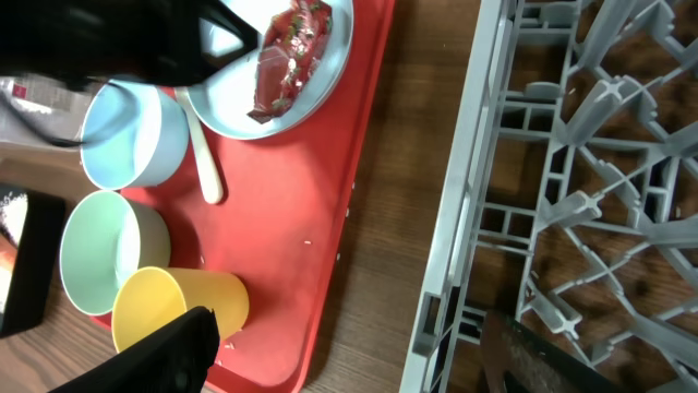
What is the forward (approach-axis) distance from the jaw tips to the white spoon? Give it in millimeters. Don't use digits. -> Two hundred forty-three millimetres.
Compute the lateral displacement of the plate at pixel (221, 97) from the center of the fingertips. Give it in millimeters. Don't use digits. -> Left by one hundred twenty-seven millimetres.
How far into the scene is the red tray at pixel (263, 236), counting from the camera? Give it in millimeters. Don't use digits. -> Three hundred twenty millimetres.
How far back from the lens is the plate? Give it in millimeters. Don't use digits. -> Three hundred fifty-seven millimetres.
My hand camera: how far up or down to the plate from my aim? Give it in millimeters. Don't use digits. -> Up by thirteen millimetres.
